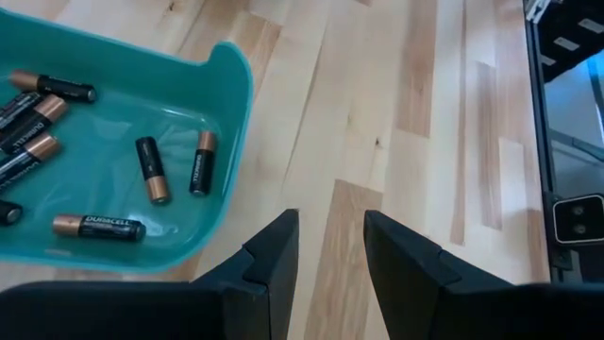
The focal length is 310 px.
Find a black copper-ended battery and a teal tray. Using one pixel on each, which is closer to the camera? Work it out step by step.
Black copper-ended battery: at (152, 166), depth ≈ 21.5 cm
Teal tray: at (168, 97), depth ≈ 24.0 cm
Comparison: 21.5 < 24.0
Closer: black copper-ended battery
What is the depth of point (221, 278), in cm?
6.1
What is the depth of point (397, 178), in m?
0.286
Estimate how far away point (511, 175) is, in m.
0.326
